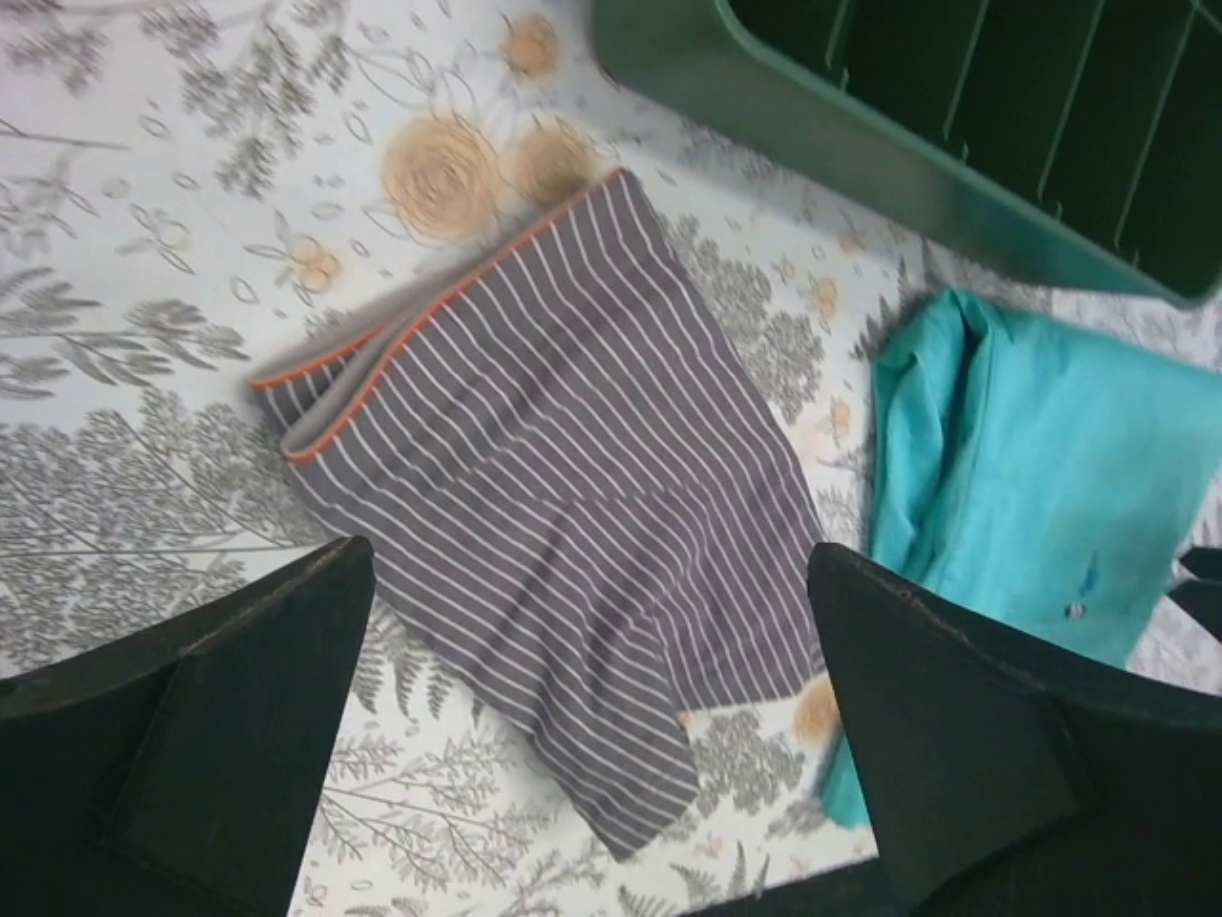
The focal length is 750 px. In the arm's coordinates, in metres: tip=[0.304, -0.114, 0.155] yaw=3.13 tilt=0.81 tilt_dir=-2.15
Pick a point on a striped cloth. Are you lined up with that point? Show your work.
Striped cloth: pixel (554, 449)
Where the gripper would land if lowered straight down: (419, 452)
Offset right in the picture ≈ 0.053 m
Offset up in the picture ≈ -0.005 m
Picture right, in the arm's axes = (cos(yaw), sin(yaw)) = (cos(3.13), sin(3.13)) = (-1.000, 0.012)
Picture up, in the arm's axes = (-sin(yaw), cos(yaw)) = (-0.012, -1.000)
Move = offset right × picture right + offset up × picture up = 0.053 × (-1.000, 0.012) + (-0.005) × (-0.012, -1.000) = (-0.053, 0.006) m
New position = tip + move = (0.304, -0.114) + (-0.053, 0.006) = (0.251, -0.108) m
Distance to move = √((-0.053)² + 0.006²) = 0.053 m
Lined up (within 0.02 m)? 0.053 ≥ 0.02, so no
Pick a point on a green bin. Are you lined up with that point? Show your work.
Green bin: pixel (1041, 134)
Where the gripper would land if lowered straight down: (419, 452)
Offset right in the picture ≈ 0.234 m
Offset up in the picture ≈ 0.113 m
Picture right, in the arm's axes = (cos(yaw), sin(yaw)) = (cos(3.13), sin(3.13)) = (-1.000, 0.012)
Picture up, in the arm's axes = (-sin(yaw), cos(yaw)) = (-0.012, -1.000)
Move = offset right × picture right + offset up × picture up = 0.234 × (-1.000, 0.012) + 0.113 × (-0.012, -1.000) = (-0.235, -0.110) m
New position = tip + move = (0.304, -0.114) + (-0.235, -0.110) = (0.069, -0.224) m
Distance to move = √((-0.235)² + (-0.110)²) = 0.259 m
Lined up (within 0.02 m)? 0.259 ≥ 0.02, so no
